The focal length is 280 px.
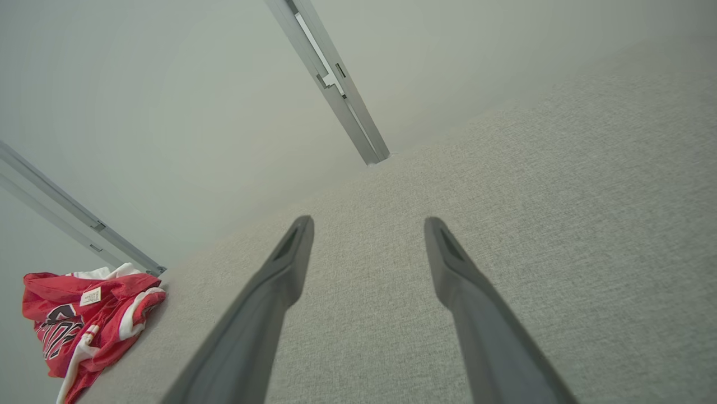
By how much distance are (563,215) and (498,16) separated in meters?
0.545

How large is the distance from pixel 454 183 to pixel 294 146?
0.545 metres

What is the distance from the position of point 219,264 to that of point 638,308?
48.6cm

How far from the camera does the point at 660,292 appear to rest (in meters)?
0.144

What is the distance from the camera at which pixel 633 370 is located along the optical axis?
0.129m

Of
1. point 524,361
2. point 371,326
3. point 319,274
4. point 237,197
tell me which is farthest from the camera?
point 237,197

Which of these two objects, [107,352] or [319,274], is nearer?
[319,274]

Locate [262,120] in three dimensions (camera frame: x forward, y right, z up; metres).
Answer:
(0.713, -0.249, 0.209)

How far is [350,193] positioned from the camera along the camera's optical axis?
0.404 metres

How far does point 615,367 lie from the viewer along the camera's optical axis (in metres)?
0.133

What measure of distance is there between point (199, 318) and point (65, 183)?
927 millimetres

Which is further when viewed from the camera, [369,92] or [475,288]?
[369,92]

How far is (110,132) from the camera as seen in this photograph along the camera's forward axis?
75.3cm

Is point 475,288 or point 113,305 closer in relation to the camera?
point 475,288

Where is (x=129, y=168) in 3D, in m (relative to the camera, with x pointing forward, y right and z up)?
(0.819, -0.696, 0.100)

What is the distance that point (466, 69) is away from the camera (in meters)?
0.620

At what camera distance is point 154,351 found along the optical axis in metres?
0.355

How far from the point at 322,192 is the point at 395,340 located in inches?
11.49

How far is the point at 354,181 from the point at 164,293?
0.377 meters

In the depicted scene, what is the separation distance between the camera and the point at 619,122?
0.813ft

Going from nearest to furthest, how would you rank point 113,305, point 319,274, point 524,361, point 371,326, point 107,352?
point 524,361 → point 371,326 → point 319,274 → point 107,352 → point 113,305

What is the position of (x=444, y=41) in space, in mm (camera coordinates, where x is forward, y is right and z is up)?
(591, 185, 343)

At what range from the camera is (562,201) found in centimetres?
21.5
